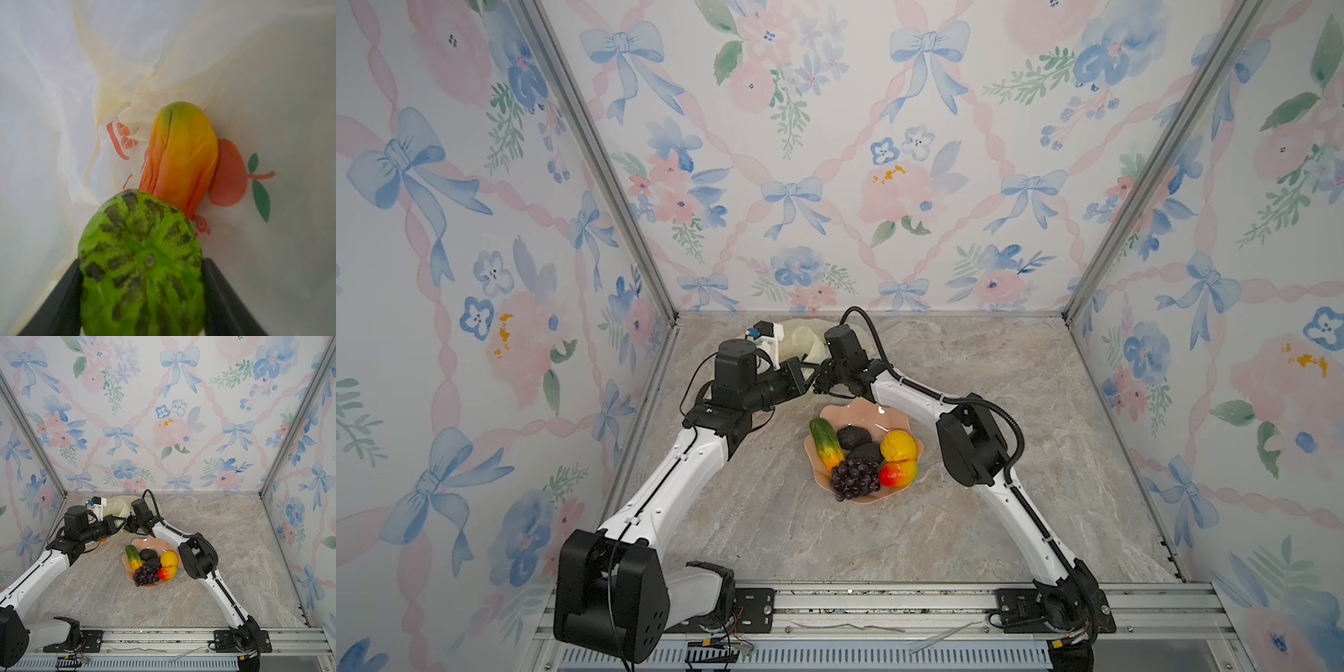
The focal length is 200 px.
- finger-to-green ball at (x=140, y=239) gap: 2.4 centimetres.
